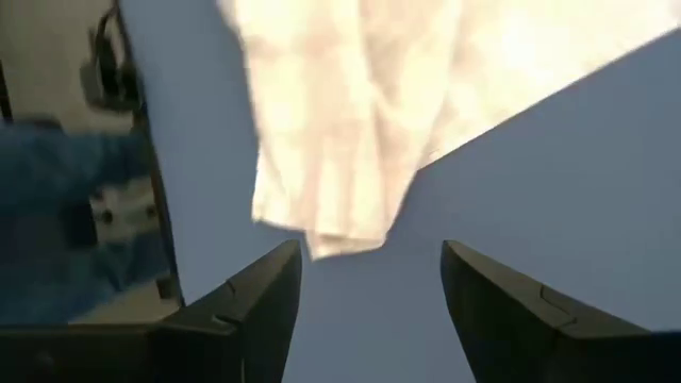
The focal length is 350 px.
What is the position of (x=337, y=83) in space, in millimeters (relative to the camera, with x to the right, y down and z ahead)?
(-3, -100, 312)

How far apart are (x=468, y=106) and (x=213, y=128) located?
249mm

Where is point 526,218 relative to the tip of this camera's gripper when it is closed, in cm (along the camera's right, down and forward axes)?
(13.6, 0.1, 16.2)

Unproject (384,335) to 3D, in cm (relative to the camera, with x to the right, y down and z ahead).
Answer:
(3.9, 12.9, 31.3)

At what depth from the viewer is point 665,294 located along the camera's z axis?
0.247 metres

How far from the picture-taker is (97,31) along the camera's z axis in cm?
36.1

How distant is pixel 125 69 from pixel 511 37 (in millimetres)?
375

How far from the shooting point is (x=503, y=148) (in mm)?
273

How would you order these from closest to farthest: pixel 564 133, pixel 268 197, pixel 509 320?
pixel 509 320 → pixel 564 133 → pixel 268 197

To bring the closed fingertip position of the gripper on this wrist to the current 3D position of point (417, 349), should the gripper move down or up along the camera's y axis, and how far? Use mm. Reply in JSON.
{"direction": "down", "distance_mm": 120}

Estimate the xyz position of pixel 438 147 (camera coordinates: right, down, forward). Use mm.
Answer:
(81, -39, 287)

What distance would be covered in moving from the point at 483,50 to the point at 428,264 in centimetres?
18.1

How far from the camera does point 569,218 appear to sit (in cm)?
26.2

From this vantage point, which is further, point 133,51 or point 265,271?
point 133,51

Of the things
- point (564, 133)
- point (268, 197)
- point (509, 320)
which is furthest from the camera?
point (268, 197)

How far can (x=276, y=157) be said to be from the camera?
0.335 meters

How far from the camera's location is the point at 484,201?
28.0cm

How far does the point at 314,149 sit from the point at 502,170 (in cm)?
16.2

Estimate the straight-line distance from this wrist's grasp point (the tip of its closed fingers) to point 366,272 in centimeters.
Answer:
21.4

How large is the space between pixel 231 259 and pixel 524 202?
0.281 meters

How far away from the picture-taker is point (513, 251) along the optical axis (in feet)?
0.904

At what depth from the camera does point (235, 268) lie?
0.360 m

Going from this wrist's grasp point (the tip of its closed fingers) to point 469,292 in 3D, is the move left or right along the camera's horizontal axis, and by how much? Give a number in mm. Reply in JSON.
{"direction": "right", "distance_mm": 22}

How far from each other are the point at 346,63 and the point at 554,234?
224 mm

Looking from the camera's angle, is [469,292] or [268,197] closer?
[469,292]

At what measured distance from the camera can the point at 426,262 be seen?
0.978ft

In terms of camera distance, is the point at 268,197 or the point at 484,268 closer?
the point at 484,268
